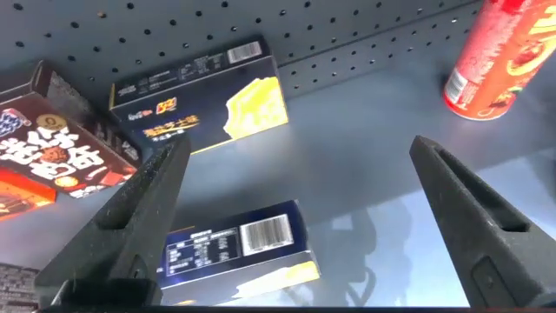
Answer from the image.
Operator: Does the gap between the lens and the dark brown box seen at (43, 138) exceed 200 millimetres? True or false?
Robot: True
Operator: What's the camera's distance to the spot at (23, 173) (millimetres)? Leave out the unit.
Robot: 278
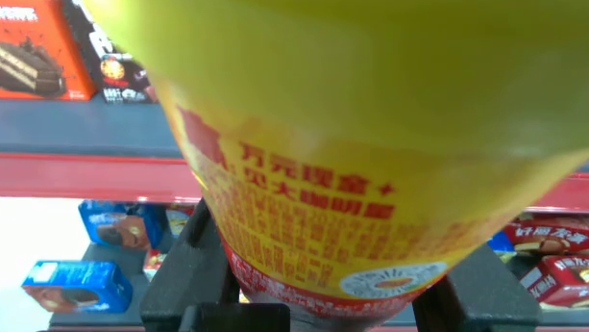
Operator: Does the gap between the lens and the spot at (142, 181) exceed 600 millimetres? True or false?
Robot: False
Operator: What's the camera's distance to the spot at (47, 171) (millimetres)? Leave out the unit.
Robot: 268
